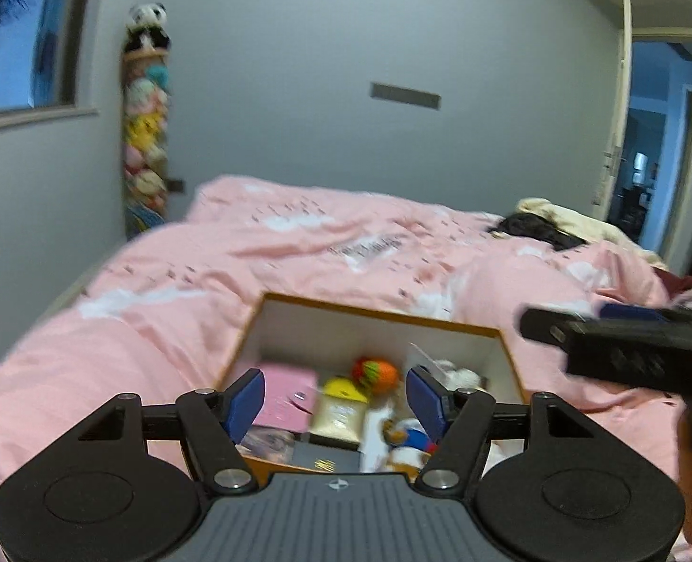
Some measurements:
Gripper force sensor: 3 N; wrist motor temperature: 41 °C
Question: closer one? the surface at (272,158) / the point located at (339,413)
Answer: the point located at (339,413)

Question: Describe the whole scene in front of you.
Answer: An open box holding small toys and other little items sits in front of a bed with rumpled pink bedding. The room has grey walls, a tall column of plush toys in the far left corner and an open doorway on the right. The black gripper with blue pads is visible along the bottom of the view.

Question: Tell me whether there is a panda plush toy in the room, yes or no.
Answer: Yes, there is.

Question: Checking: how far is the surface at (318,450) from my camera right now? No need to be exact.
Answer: 0.32 m

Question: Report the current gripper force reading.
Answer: 3 N

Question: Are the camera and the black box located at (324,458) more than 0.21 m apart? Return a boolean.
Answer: true

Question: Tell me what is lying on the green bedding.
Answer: The bedding is pink, not green, and some dark and cream-coloured fabric is lying on it.

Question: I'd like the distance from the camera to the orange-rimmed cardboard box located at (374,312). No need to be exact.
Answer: 0.41 m

